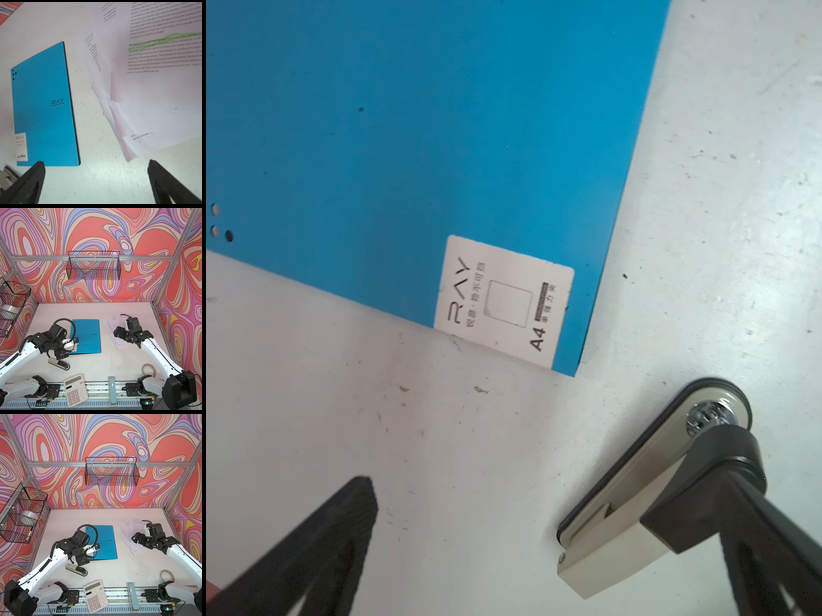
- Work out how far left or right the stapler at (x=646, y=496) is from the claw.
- Approximately 61 millimeters to the right.
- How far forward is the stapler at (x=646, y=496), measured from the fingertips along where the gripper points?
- Around 62 millimeters to go.
